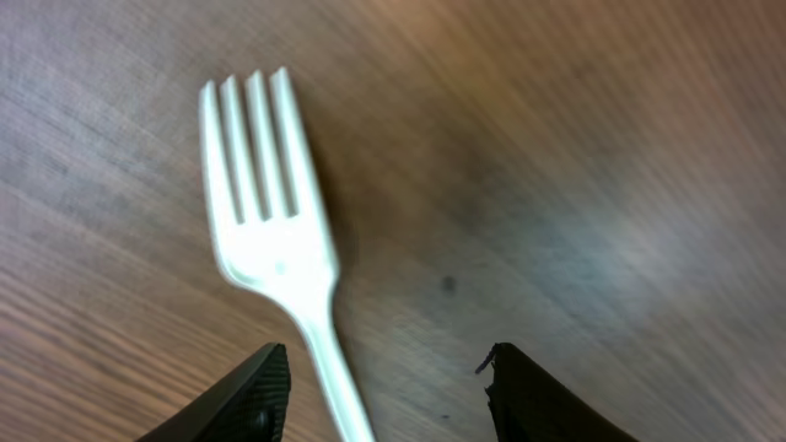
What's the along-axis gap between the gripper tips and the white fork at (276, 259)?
around 2.6 cm
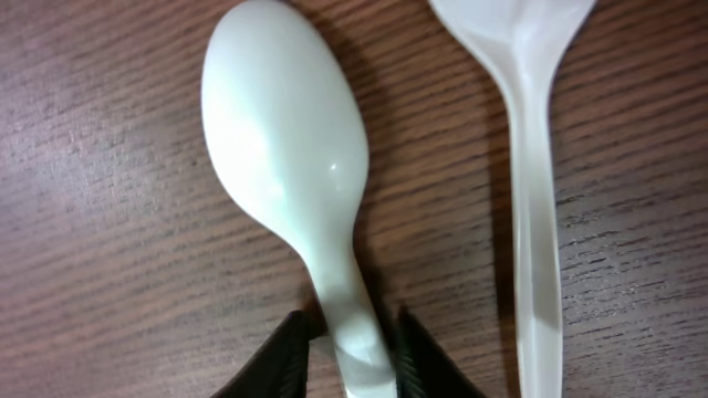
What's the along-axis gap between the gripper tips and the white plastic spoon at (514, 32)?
around 0.7 cm
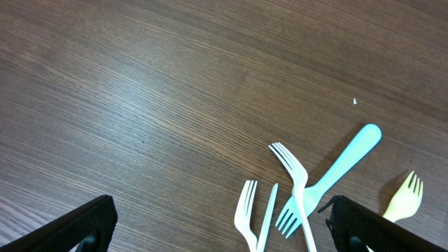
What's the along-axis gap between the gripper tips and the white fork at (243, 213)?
around 9.5 cm
